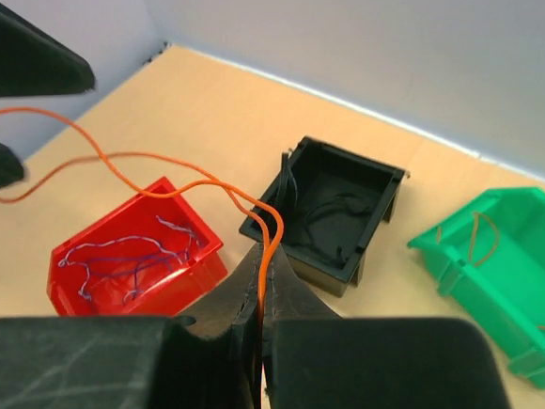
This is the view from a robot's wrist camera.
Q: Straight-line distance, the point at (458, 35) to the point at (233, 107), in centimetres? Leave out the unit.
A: 33.2
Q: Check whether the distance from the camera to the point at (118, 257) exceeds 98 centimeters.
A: no
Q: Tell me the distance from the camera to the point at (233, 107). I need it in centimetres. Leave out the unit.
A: 59.1
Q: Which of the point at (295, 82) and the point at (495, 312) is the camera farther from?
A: point at (295, 82)
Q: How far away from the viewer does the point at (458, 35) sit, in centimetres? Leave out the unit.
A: 38.5
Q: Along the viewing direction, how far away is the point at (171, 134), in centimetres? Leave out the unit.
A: 57.5
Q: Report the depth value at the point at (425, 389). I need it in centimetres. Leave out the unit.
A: 3.0
